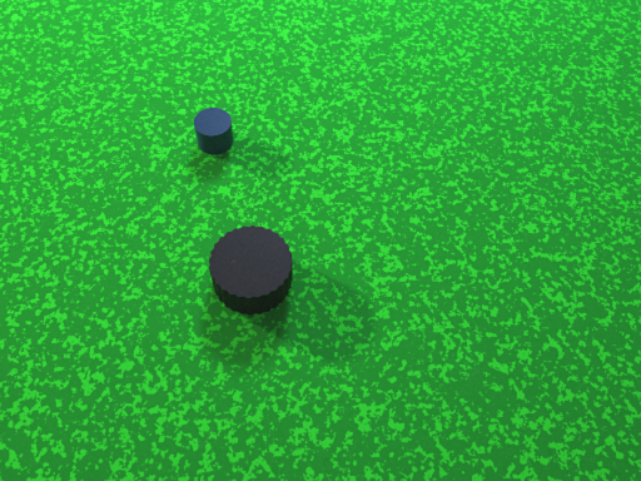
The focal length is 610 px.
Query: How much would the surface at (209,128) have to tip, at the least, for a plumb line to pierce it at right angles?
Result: 2 degrees
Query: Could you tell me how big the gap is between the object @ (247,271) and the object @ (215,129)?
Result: 3.1 inches
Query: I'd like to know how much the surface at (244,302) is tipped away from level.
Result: 89 degrees
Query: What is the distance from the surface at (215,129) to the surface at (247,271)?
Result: 4.5 inches
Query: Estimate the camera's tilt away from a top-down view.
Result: 32 degrees
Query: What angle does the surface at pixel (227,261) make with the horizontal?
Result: 0 degrees
